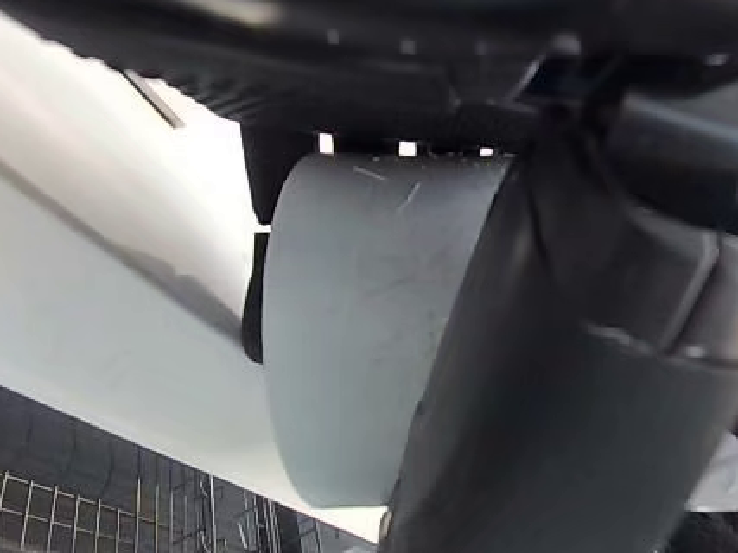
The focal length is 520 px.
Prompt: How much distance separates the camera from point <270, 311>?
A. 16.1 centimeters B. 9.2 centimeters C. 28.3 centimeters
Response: B

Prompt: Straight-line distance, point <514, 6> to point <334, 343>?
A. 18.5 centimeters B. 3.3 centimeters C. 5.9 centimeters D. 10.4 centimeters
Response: C

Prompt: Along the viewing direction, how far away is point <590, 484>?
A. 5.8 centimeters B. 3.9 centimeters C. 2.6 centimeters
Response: A

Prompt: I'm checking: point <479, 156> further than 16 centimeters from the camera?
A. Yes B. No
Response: B

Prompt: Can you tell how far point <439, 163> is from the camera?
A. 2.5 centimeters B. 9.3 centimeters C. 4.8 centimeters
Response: B

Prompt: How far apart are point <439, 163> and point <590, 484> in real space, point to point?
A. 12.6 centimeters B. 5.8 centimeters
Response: B

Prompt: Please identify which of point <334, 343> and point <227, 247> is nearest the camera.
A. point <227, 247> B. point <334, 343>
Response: B

